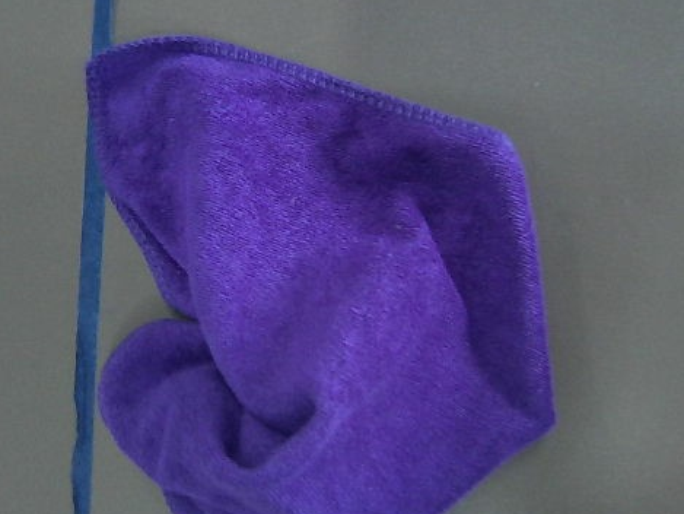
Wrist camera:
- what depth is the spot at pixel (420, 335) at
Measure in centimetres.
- roughly 23.3 cm
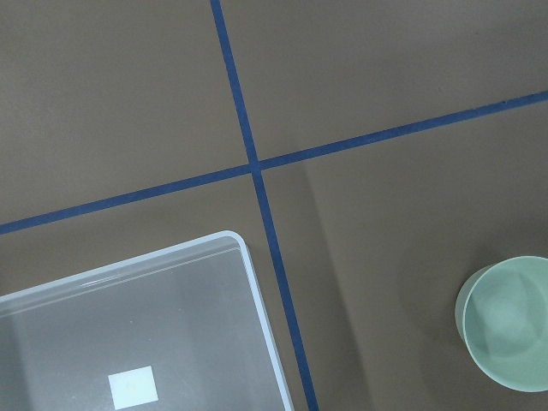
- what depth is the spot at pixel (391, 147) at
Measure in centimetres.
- roughly 41.0 cm
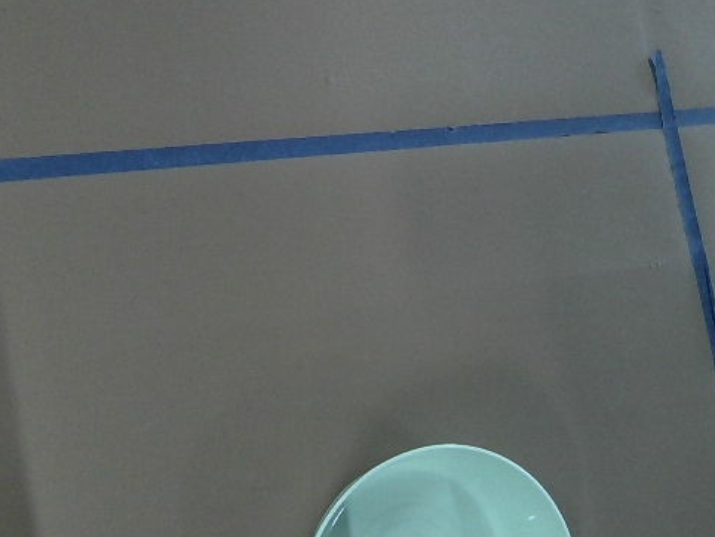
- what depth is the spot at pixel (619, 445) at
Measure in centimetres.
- roughly 34.7 cm
